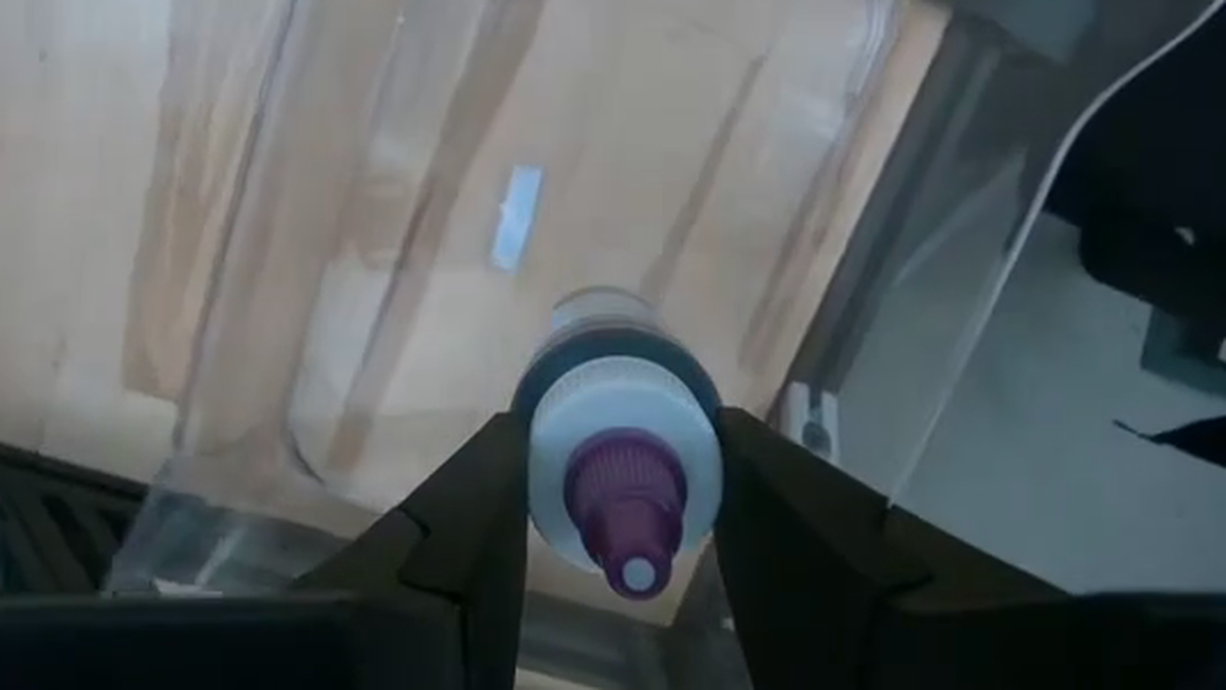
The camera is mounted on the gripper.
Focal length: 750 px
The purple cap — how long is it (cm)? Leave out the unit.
2.1

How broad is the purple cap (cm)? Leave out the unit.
1.4

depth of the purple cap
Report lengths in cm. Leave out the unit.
9.1

